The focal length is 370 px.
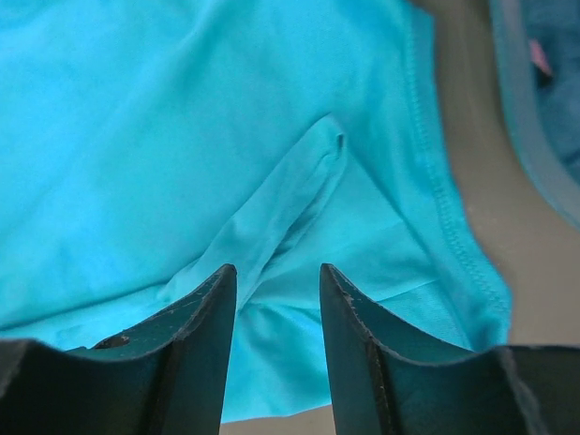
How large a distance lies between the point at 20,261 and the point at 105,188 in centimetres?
9.0

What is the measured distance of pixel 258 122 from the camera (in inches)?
8.74

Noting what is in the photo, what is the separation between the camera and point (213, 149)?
0.751 feet

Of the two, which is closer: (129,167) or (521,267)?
(521,267)

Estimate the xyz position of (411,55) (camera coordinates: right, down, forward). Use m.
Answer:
(0.065, -0.087, 0.197)

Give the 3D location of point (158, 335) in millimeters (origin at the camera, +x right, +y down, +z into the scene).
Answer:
(-28, 25, 78)

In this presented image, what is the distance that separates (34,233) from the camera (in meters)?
0.256

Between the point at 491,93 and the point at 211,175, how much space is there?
16.8cm

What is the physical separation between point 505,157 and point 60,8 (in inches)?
11.23

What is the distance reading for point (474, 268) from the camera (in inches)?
8.37

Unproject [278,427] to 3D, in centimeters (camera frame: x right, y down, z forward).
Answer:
(-0.8, 14.6, 25.2)

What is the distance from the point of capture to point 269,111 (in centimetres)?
22.0

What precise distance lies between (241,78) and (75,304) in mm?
196

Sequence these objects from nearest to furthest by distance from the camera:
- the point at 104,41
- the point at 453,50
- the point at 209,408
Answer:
1. the point at 209,408
2. the point at 453,50
3. the point at 104,41

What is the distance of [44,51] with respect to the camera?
0.236 m

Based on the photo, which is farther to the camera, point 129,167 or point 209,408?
point 129,167

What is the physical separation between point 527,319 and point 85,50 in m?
0.319

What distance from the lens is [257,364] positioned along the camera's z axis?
0.240 meters

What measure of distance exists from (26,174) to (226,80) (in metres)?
0.157

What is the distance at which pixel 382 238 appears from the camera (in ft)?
0.720

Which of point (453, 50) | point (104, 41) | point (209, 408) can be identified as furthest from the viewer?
point (104, 41)

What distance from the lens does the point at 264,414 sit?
0.236 meters

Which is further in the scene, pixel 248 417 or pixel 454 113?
pixel 248 417
